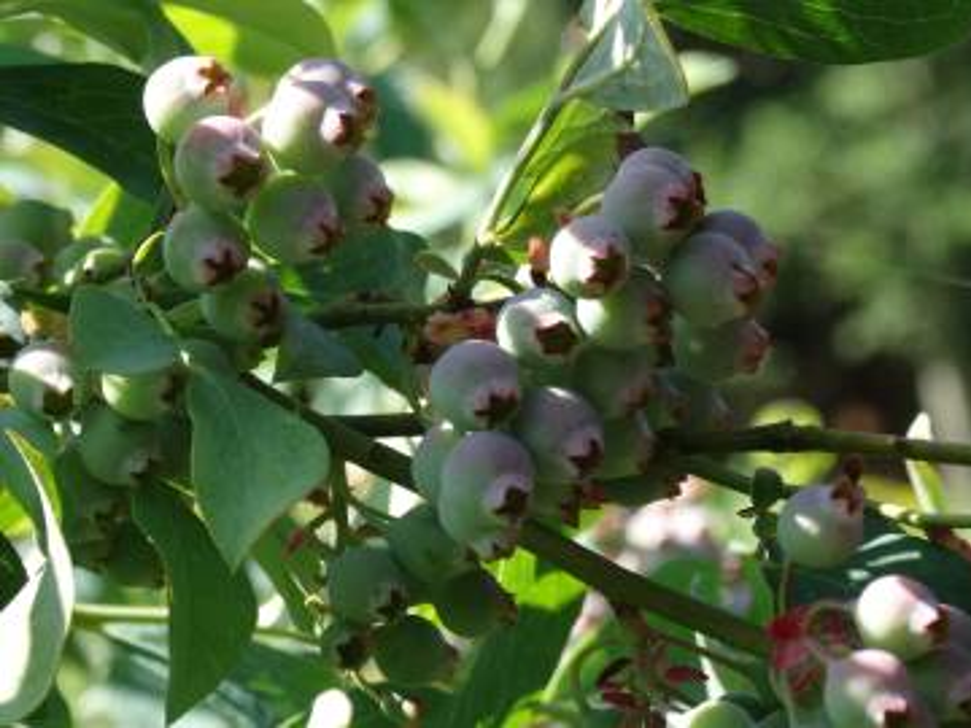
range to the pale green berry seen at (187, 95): 35.2cm
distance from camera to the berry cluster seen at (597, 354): 34.0cm
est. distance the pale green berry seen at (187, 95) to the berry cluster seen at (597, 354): 5.5cm
